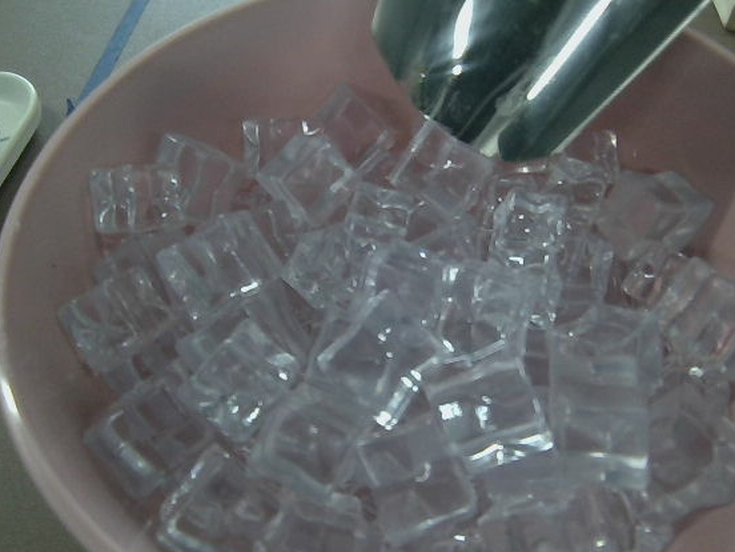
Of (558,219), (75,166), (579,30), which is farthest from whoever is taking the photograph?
(558,219)

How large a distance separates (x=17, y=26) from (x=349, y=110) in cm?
26.4

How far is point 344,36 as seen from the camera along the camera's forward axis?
0.707 ft

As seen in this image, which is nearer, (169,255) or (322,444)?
(322,444)

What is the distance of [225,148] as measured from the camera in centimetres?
21.4

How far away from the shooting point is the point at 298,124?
0.22 metres

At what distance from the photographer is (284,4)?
8.06 inches

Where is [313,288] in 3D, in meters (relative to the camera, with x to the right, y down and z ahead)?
(-0.016, 0.004, 0.181)

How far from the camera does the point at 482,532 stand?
0.455 feet

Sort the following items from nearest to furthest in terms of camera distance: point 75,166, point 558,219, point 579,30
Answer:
point 579,30, point 75,166, point 558,219

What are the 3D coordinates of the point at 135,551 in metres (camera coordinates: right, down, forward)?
(-0.040, 0.047, 0.107)

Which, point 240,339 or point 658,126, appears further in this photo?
point 658,126

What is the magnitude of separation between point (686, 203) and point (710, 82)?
0.118 ft

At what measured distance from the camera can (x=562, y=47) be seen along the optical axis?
0.12 m

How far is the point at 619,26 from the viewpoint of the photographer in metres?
0.12

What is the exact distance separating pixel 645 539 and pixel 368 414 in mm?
68

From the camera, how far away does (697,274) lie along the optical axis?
17.1 cm

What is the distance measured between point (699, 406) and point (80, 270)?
0.536 ft

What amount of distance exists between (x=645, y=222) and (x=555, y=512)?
0.324 ft

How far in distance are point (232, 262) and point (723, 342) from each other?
13.6 cm

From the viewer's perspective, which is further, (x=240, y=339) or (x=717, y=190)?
(x=717, y=190)

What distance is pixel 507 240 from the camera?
0.617 feet

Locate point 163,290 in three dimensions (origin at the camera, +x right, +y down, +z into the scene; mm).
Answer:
(-57, 4, 172)
